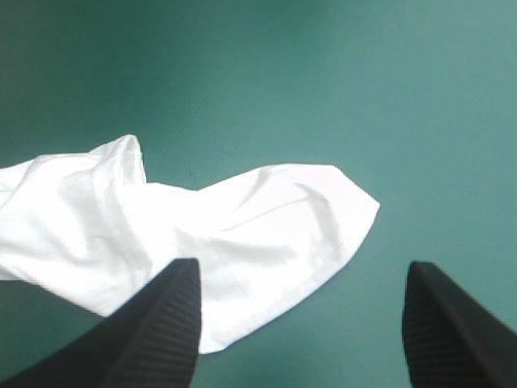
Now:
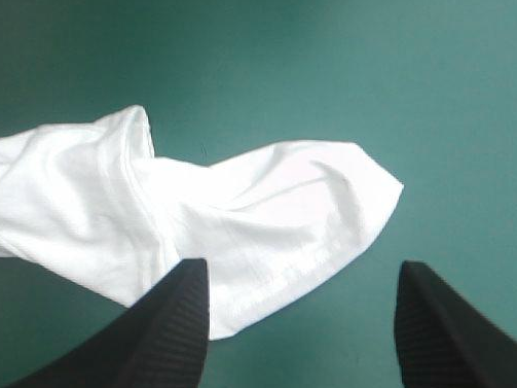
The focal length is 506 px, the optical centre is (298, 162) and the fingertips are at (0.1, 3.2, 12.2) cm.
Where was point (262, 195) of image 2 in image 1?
[248, 215]
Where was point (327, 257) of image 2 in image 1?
[310, 272]
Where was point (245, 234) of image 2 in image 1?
[232, 252]
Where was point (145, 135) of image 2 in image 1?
[137, 162]
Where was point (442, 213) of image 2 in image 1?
[417, 228]
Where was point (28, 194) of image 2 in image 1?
[28, 218]
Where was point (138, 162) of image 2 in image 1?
[131, 187]
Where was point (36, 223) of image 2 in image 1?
[36, 246]
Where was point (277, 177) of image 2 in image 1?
[261, 198]
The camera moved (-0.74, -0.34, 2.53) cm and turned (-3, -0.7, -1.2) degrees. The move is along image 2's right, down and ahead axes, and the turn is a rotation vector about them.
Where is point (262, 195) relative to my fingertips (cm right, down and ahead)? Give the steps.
Match in image 1: (248, 215)
Lens distortion: small
Without the rotation = (248, 215) rotated by (3, 0.7, 1.2) degrees = (254, 187)
Disparity in x = 254 − 262 = -8 px, too small to triangulate
Estimated depth ≈ 32.9 cm
Right of the camera = (x − centre x) × depth / focal length = (262 − 298) × 32.9 / 506 = -2.3 cm
Down from the camera = (y − centre y) × depth / focal length = (195 − 162) × 32.9 / 506 = 2.1 cm
Offset = (right, down, depth) − fingertips = (-2.3, 2.1, 32.9) − (0.1, 3.2, 12.2) = (-2.4, -1.1, 20.7) cm
Between the fingers? no
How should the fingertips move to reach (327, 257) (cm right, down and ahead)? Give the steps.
Match in image 1: (310, 272)
Lens distortion: small
Without the rotation = (310, 272) rotated by (3, 0.7, 1.2) degrees = (314, 245)
Disparity in x = 314 − 327 = -13 px
Pixels from centre = 314 − 298 = 16 px
Depth = (focal length × move right − pixels from centre × move ahead) / disparity = (506 × (-0.74) − 16 × 2.53) / (-13) = (-374.44 − 40.48) / (-13) = -414.92 / (-13) = 31.9 cm
Right of the camera = (x − centre x) × depth / focal length = (327 − 298) × 31.9 / 506 = 1.8 cm
Down from the camera = (y − centre y) × depth / focal length = (257 − 162) × 31.9 / 506 = 6.0 cm
Offset = (right, down, depth) − fingertips = (1.8, 6.0, 31.9) − (0.1, 3.2, 12.2) = (1.7, 2.8, 19.7) cm
Between the fingers? no
